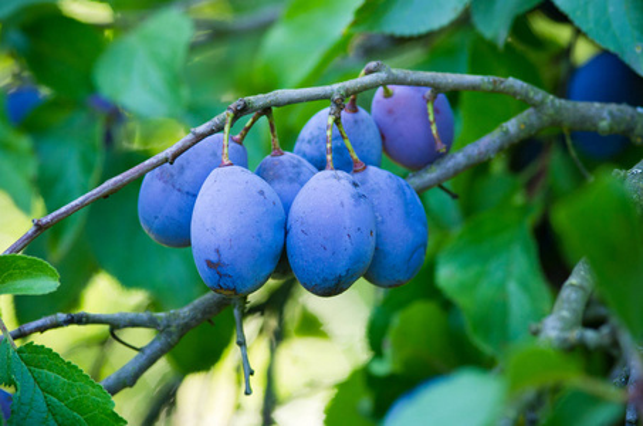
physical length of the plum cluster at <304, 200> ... 3.8 in.
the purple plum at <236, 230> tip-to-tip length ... 1.5 in.
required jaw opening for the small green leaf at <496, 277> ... 1.7 in.
